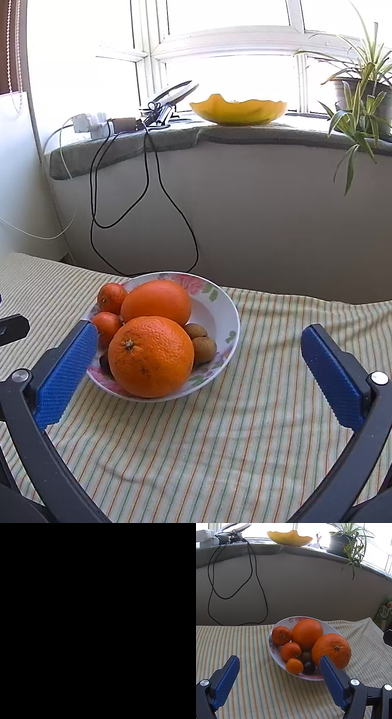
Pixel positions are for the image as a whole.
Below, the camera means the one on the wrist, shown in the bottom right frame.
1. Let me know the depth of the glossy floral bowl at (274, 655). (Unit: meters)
0.220 m
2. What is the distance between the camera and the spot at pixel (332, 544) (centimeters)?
50.3 cm
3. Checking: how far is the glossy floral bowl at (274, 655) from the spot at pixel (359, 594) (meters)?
0.594 m
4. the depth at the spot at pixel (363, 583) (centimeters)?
57.8 cm
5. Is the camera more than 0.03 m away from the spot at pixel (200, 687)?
yes
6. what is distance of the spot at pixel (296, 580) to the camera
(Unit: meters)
0.481 m
